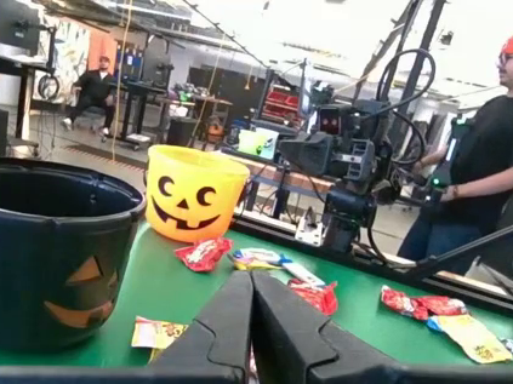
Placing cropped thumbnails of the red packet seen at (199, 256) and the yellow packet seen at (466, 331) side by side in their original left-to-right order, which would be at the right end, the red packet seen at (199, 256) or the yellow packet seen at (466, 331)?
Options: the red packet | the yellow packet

the yellow packet

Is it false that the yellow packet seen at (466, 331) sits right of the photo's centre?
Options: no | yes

no

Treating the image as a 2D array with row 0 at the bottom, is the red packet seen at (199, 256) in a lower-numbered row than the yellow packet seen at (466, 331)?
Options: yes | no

no

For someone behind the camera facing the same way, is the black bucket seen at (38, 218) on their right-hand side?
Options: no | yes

no

